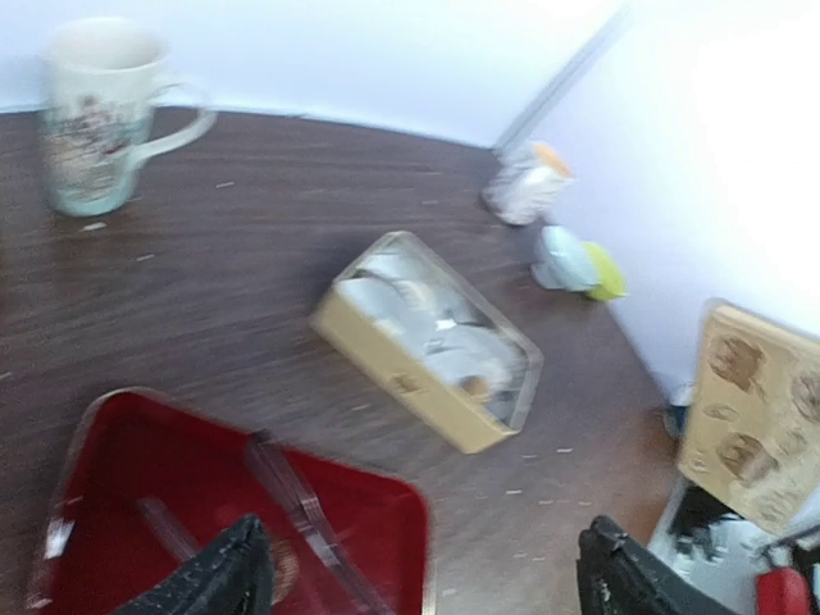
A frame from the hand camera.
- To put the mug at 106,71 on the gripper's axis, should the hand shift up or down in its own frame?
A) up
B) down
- A
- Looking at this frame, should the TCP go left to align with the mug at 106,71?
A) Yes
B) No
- A
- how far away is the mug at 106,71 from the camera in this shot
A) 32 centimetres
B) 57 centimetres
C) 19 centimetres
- C
